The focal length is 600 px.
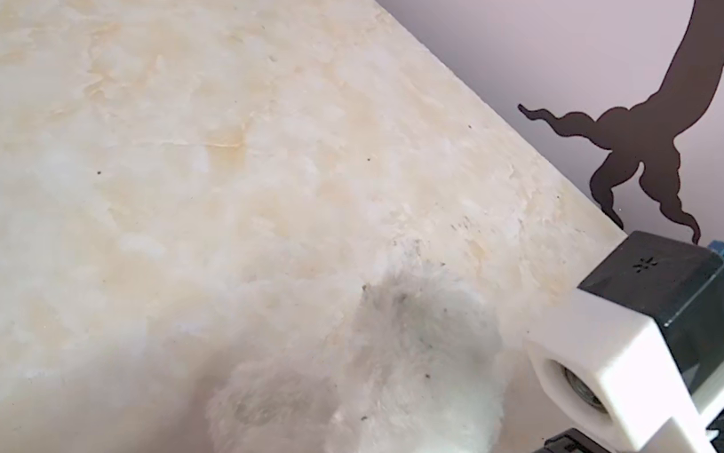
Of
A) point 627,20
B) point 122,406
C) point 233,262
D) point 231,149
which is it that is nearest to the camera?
point 122,406

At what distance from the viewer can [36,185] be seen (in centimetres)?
36.7

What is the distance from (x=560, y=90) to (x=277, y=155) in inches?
14.89

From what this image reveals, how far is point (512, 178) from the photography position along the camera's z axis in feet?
1.940

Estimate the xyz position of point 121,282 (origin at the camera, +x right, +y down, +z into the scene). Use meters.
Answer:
(-0.132, 0.031, 0.344)

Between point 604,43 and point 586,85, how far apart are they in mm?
44

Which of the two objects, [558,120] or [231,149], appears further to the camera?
[558,120]

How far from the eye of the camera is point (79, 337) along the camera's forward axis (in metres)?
0.313

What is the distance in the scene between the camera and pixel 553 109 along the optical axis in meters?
0.703

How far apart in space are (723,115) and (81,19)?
0.586 metres

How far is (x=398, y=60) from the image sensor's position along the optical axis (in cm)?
65.4

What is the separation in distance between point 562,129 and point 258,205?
42.4 cm

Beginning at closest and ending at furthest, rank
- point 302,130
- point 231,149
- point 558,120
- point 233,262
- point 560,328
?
1. point 560,328
2. point 233,262
3. point 231,149
4. point 302,130
5. point 558,120

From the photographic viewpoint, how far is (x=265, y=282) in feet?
1.258

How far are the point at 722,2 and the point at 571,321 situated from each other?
1.856ft

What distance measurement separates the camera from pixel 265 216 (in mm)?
424

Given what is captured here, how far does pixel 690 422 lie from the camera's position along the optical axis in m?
0.138

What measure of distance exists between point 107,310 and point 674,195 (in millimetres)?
587

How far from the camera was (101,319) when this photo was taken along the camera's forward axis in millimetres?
324

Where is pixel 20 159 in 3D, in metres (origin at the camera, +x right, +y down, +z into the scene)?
(-0.197, -0.033, 0.375)

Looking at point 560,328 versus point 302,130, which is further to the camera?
point 302,130

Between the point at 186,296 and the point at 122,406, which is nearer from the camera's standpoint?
the point at 122,406

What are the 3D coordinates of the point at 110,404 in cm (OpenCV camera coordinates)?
(-12.2, 8.3, 29.5)
